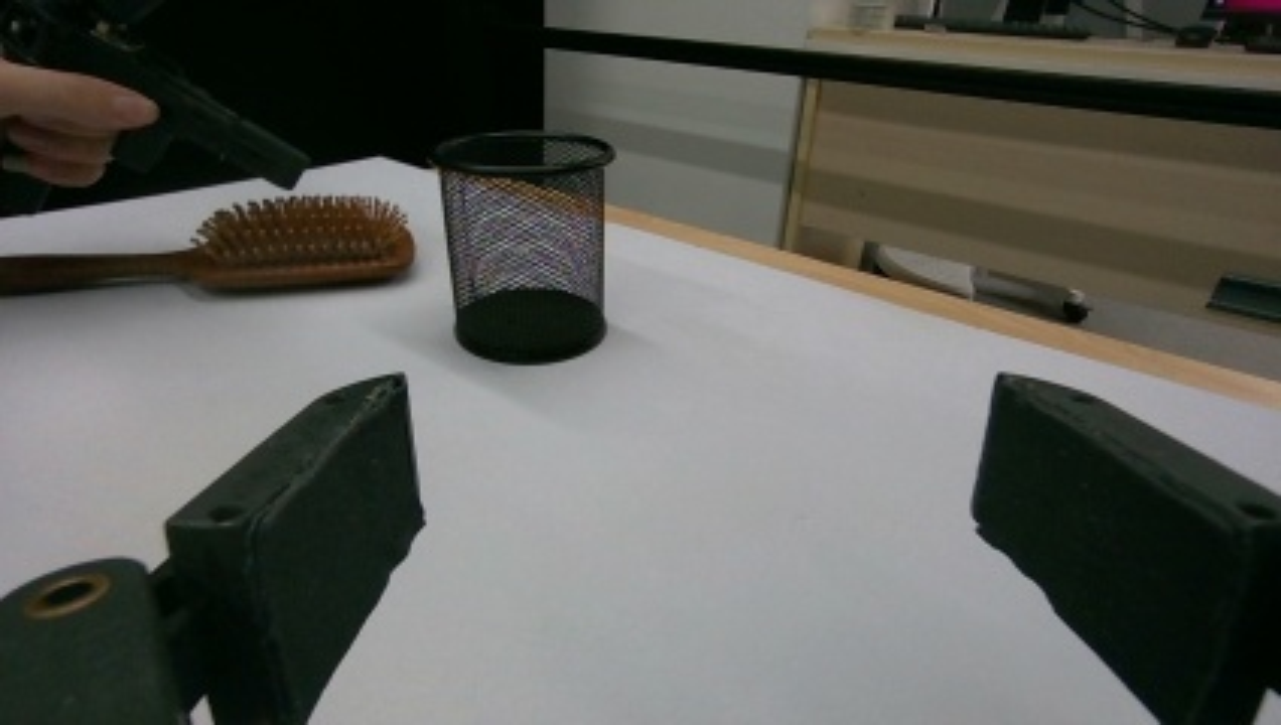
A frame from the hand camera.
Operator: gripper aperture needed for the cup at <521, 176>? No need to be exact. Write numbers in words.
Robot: seventy-five millimetres
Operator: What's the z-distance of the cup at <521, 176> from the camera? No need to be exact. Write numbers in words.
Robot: two hundred eighty-six millimetres
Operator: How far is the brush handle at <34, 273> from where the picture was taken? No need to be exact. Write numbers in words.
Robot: three hundred seventy-eight millimetres
